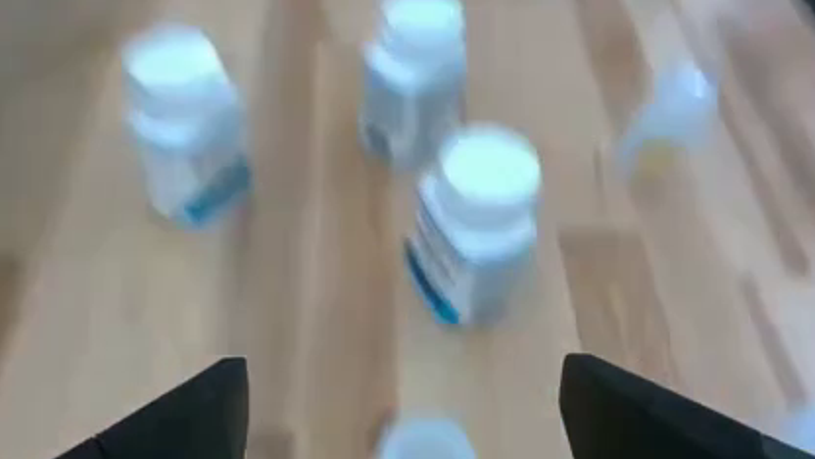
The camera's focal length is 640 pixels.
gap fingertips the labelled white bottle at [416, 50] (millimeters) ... 226
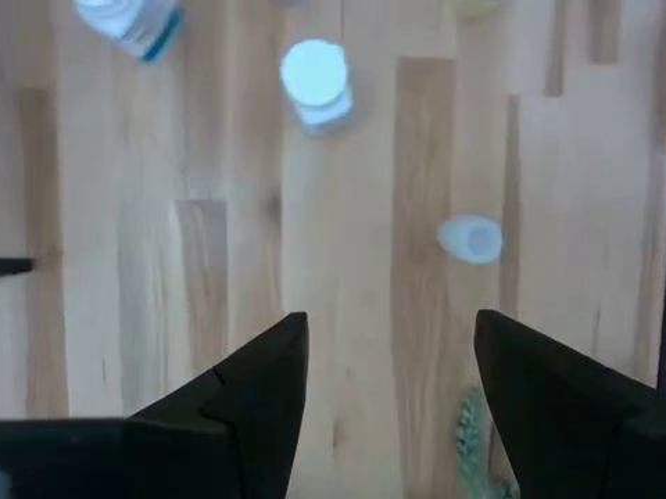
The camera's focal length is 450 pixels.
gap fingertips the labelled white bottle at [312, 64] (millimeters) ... 208
